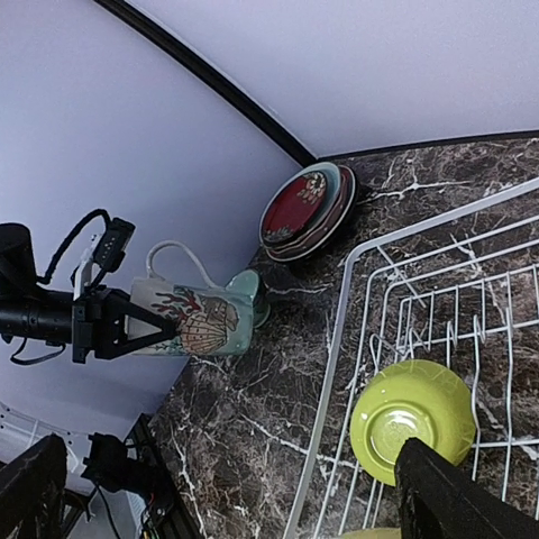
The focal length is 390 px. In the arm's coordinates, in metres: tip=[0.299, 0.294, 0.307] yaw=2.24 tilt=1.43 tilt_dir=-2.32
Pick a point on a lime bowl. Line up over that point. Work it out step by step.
Lime bowl: at (417, 398)
Going straight down, the gripper lands at: (496, 525)
Error right in the picture ≈ -0.003 m
Error up in the picture ≈ 0.099 m
Picture right, in the arm's axes = (cos(yaw), sin(yaw)) = (cos(2.24), sin(2.24)) = (-0.620, 0.784)
Picture up, in the arm's axes = (-sin(yaw), cos(yaw)) = (-0.784, -0.620)
Move = error right × picture right + error up × picture up = -0.003 × (-0.620, 0.784) + 0.099 × (-0.784, -0.620) = (-0.076, -0.064) m
Target = tip + move = (0.299, 0.294) + (-0.076, -0.064) = (0.223, 0.230) m
Distance to move = √((-0.076)² + (-0.064)²) = 0.099 m
Lined up to begin with (within 0.02 m)? 0.099 ≥ 0.02, so no
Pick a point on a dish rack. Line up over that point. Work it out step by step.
Dish rack: at (492, 298)
Going straight down, the gripper lands at: (496, 525)
Error right in the picture ≈ 0.088 m
Error up in the picture ≈ 0.211 m
Picture right, in the arm's axes = (cos(yaw), sin(yaw)) = (cos(2.24), sin(2.24)) = (-0.620, 0.784)
Picture up, in the arm's axes = (-sin(yaw), cos(yaw)) = (-0.784, -0.620)
Move = error right × picture right + error up × picture up = 0.088 × (-0.620, 0.784) + 0.211 × (-0.784, -0.620) = (-0.220, -0.062) m
Target = tip + move = (0.299, 0.294) + (-0.220, -0.062) = (0.079, 0.232) m
Distance to move = √((-0.220)² + (-0.062)²) = 0.229 m
Lined up to begin with (within 0.02 m)? 0.229 ≥ 0.02, so no
